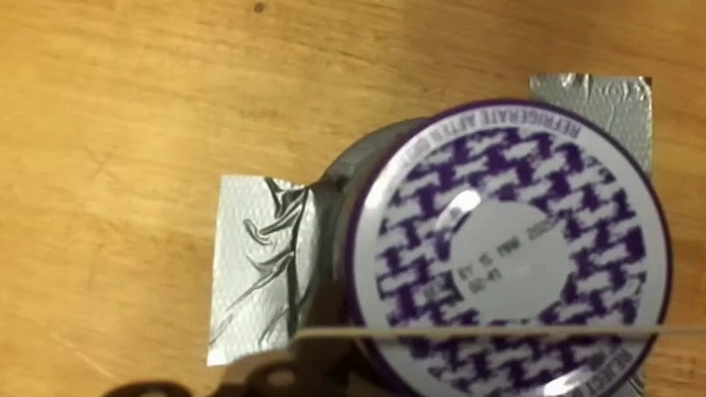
[INFO] pixel (75, 207) to pixel (423, 314) depth separation: 13.9 centimeters
[INFO] pixel (39, 204) distance from lens: 28.1 centimeters
[INFO] farther from viewpoint pixel (246, 155) vs pixel (397, 297): pixel (246, 155)
[INFO] camera depth of pixel (113, 34): 28.4 centimeters
[INFO] pixel (55, 2) camera distance: 28.6 centimeters
[INFO] pixel (113, 34) ↔ pixel (246, 155) distance: 6.8 centimeters
